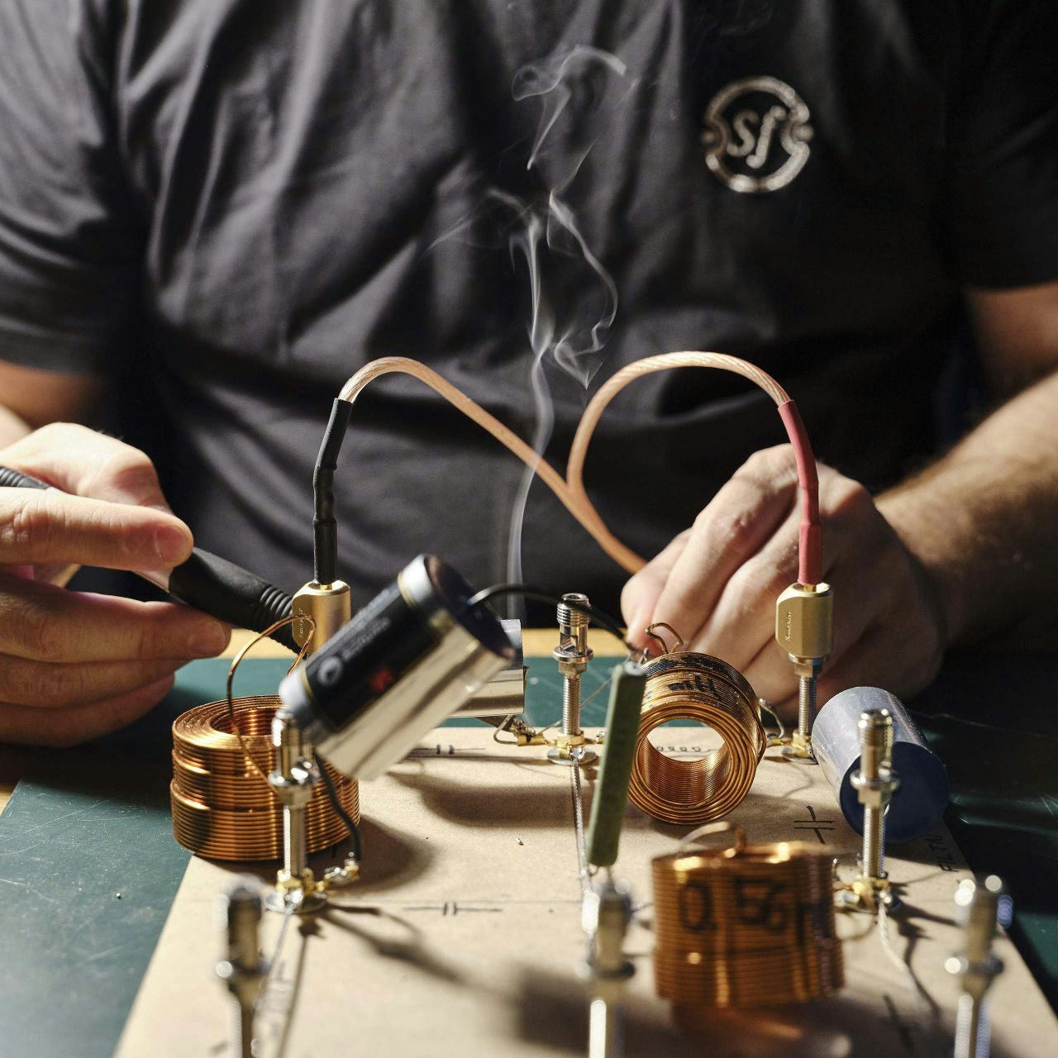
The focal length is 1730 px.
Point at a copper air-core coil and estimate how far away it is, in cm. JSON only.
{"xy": [239, 788], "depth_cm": 52.6}
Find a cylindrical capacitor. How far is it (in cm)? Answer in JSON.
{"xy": [396, 669], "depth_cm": 47.2}
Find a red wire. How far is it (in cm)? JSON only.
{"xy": [807, 498], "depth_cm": 57.6}
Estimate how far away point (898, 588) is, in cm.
65.5
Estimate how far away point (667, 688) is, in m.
0.545
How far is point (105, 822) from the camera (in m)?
0.560
